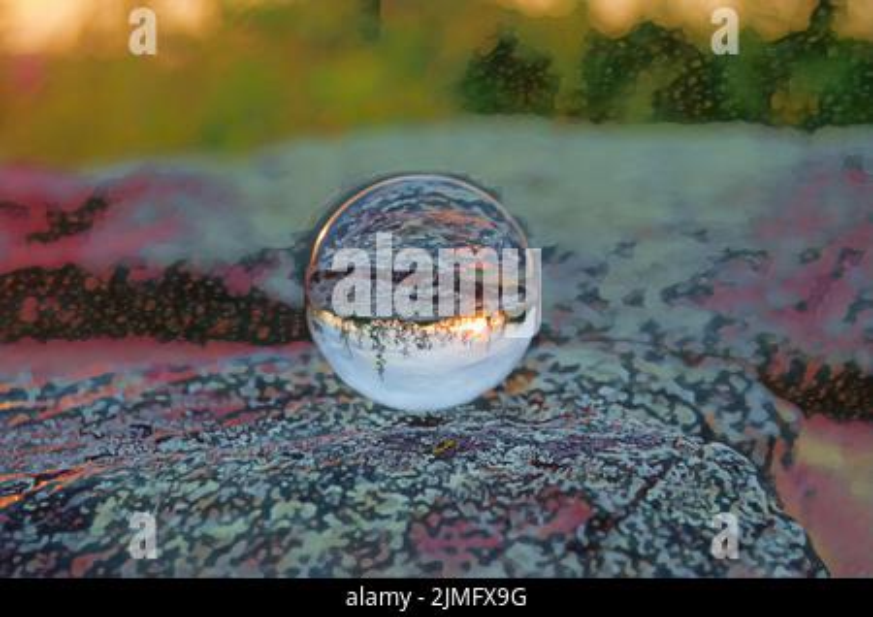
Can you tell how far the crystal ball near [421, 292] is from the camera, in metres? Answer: 0.508 m
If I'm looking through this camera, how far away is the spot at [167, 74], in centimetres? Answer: 58.4 cm
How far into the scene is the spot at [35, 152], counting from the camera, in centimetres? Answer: 58.7 cm
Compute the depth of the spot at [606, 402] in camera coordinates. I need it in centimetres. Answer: 56.0 cm
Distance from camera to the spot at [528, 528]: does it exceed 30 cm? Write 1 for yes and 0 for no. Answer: 1
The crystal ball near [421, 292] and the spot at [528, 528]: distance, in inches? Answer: 3.4 in
